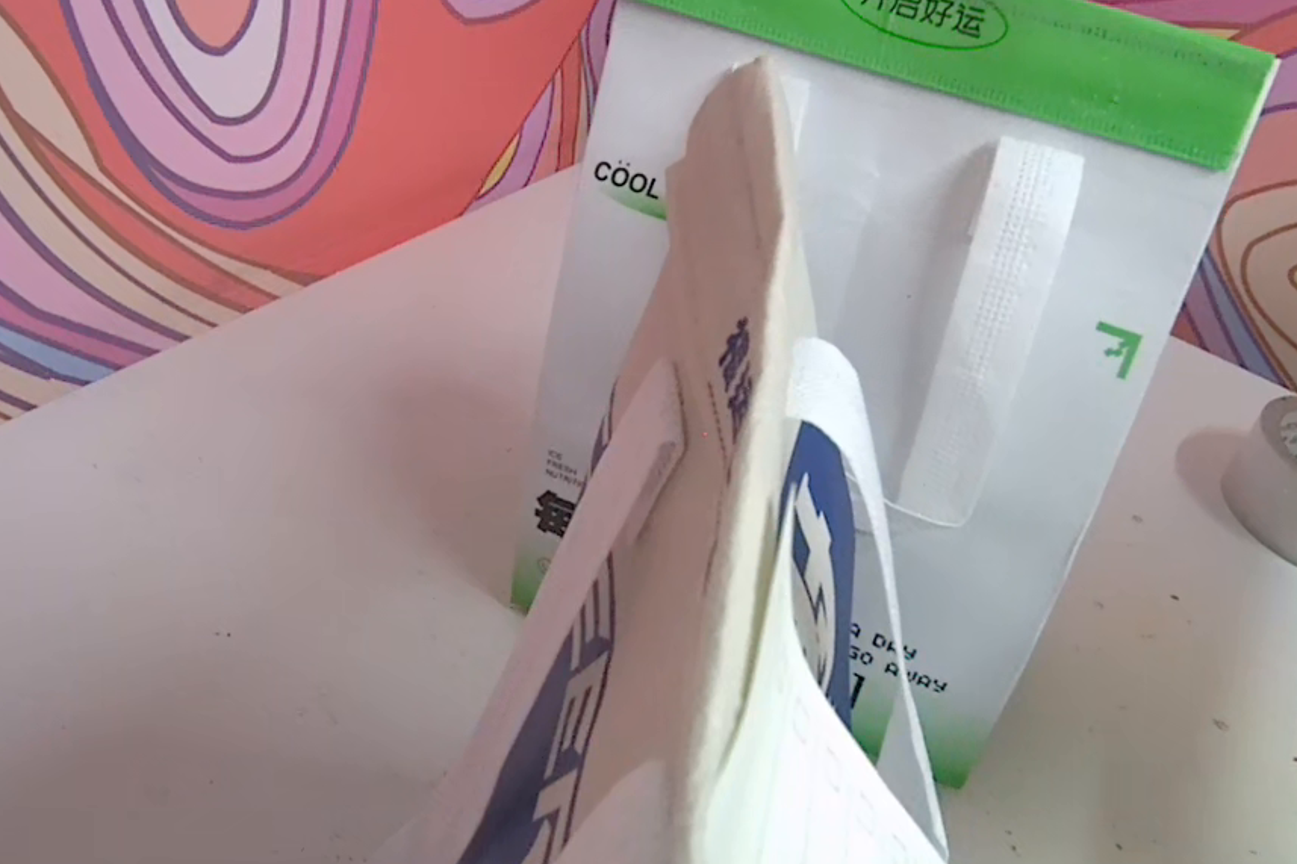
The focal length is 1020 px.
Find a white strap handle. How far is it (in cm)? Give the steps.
Location: (1038, 177)
Endpoints: (936, 522), (1045, 145)
Size in pixels = sqrt((1045 - 936)^2 + (522 - 145)^2) = 392 px
Actual size: about 11.6 cm
Distance = focal length * actual size / size in pixels = 1020 * 11.6 / 392 = 30.2 cm
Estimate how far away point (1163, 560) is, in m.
0.53
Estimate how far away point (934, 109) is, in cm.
31.3
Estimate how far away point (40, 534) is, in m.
0.44
